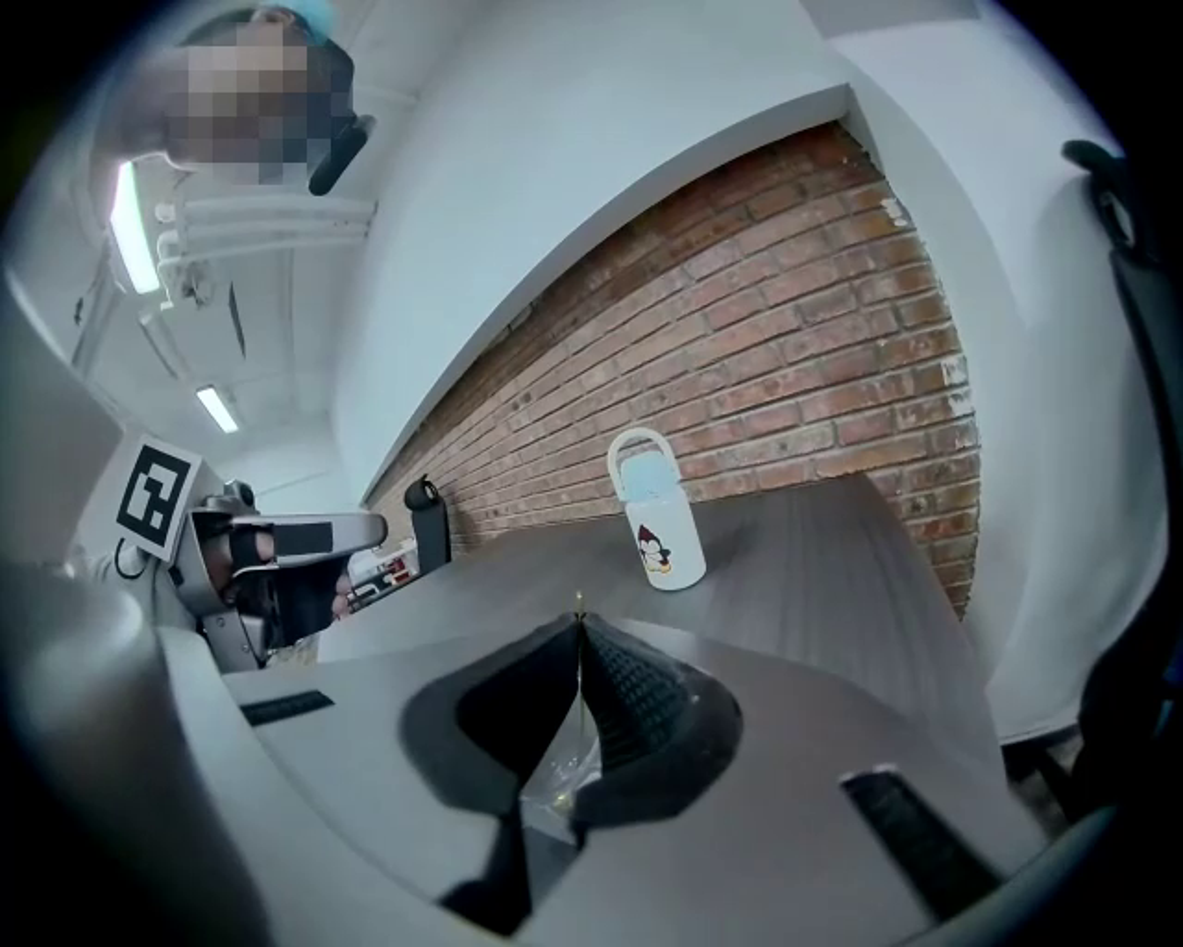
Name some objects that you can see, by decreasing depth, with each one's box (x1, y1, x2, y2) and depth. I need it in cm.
- black office chair: [405, 475, 451, 575], 135.0 cm
- white bottle: [608, 427, 706, 590], 34.0 cm

